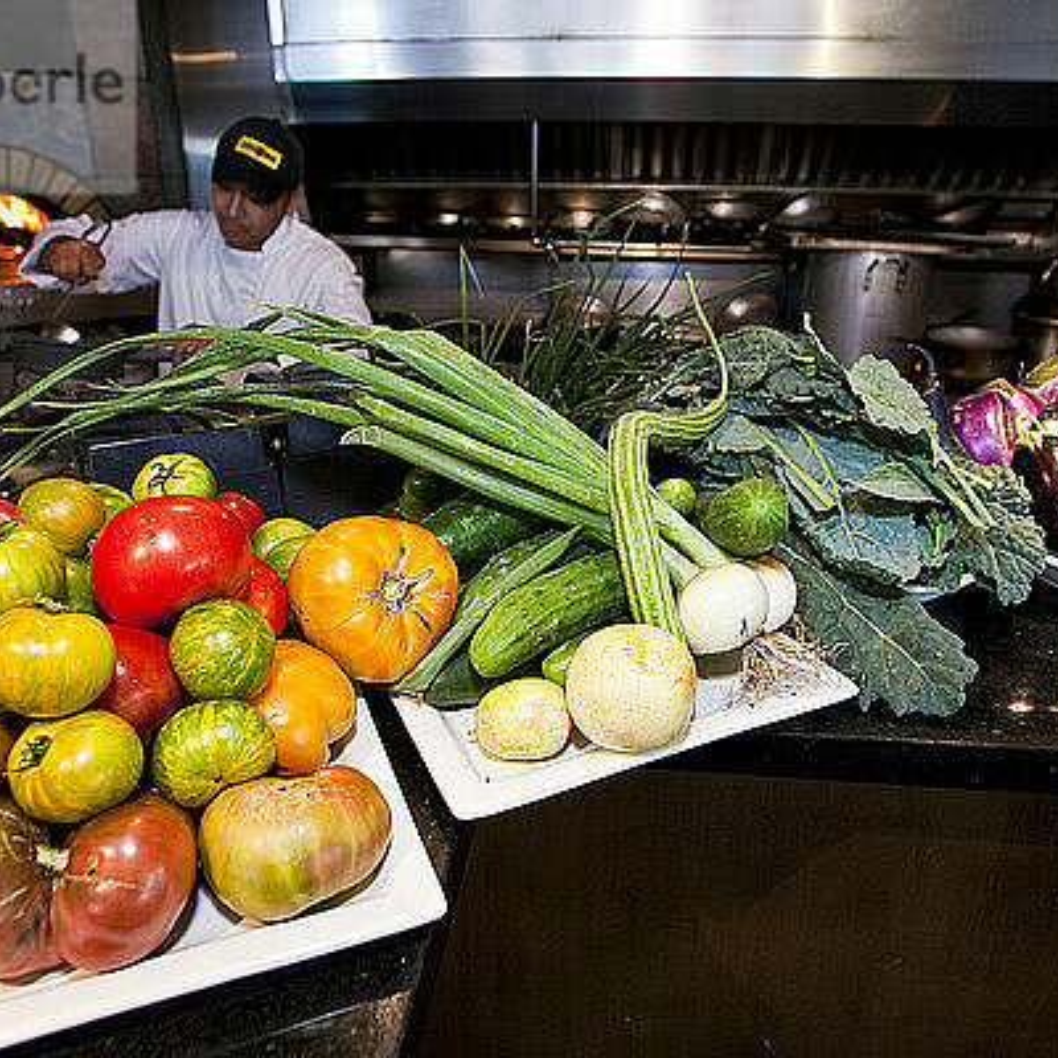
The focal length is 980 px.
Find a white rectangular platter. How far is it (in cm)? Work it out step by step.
Location: (585, 760)
Edges: (432, 771), (855, 691)
Size in the image = √((855 − 432)² + (771 − 691)²) = 430 px
True size ≈ 32.3 cm
Distance from the camera = focal length × true size / size in the image = 980 × 32.3 / 430 = 73.6 cm
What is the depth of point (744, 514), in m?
0.798
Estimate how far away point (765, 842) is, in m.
0.912
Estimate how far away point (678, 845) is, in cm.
91.8
